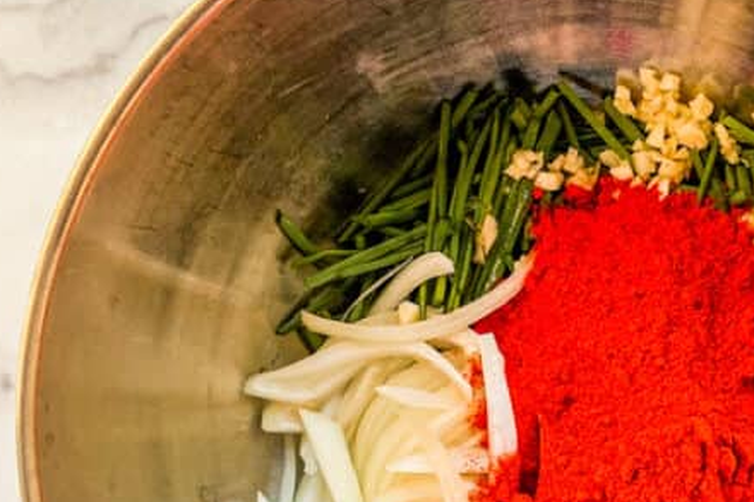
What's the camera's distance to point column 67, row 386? Approximately 473 millimetres.
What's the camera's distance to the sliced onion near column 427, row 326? Approximately 519 millimetres.
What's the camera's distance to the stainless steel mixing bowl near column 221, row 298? Approximately 517 millimetres.
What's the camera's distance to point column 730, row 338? Approximately 501 millimetres.
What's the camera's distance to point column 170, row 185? Approximately 489 millimetres.
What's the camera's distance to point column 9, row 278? Approximately 546 millimetres.
